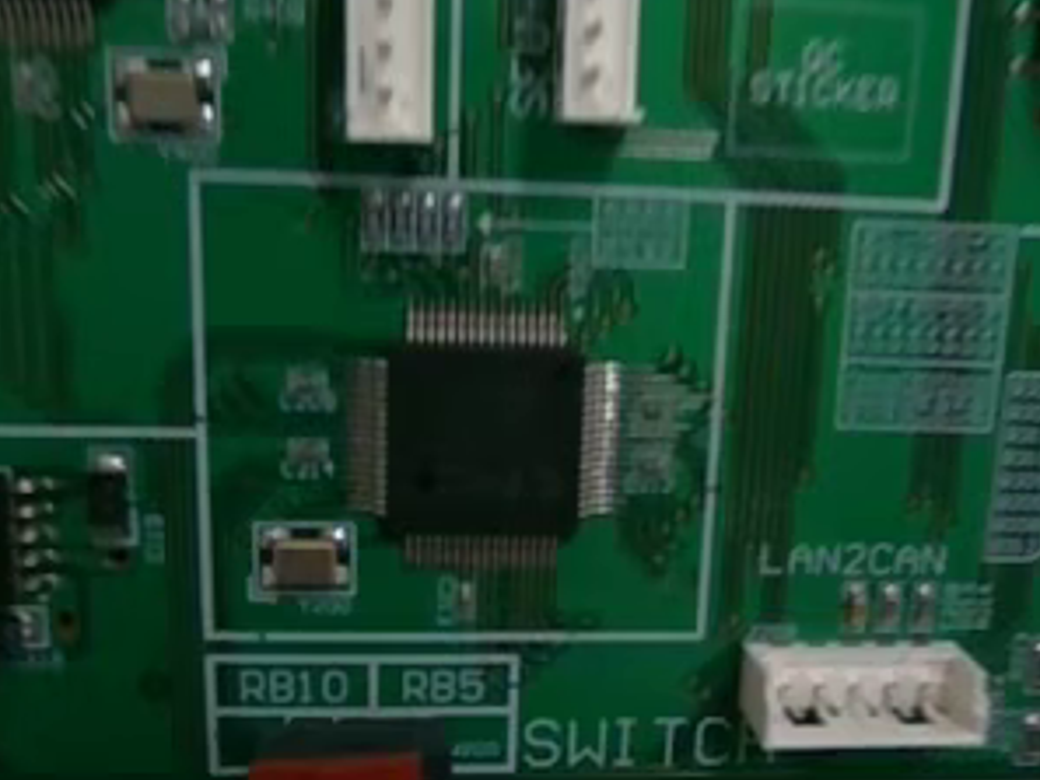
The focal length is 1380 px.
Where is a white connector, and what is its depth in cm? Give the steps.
Pixel: (870, 697)
Endpoints: (740, 697), (989, 697)
Size in pixels = 989 − 740 = 249 px
Physical size ≈ 1.4 cm
Depth = focal length × physical size ÷ size in pixels = 1380 × 1.4 ÷ 249 = 7.8 cm
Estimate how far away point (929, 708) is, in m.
0.077
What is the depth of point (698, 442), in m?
0.073
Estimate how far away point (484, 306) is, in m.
0.069
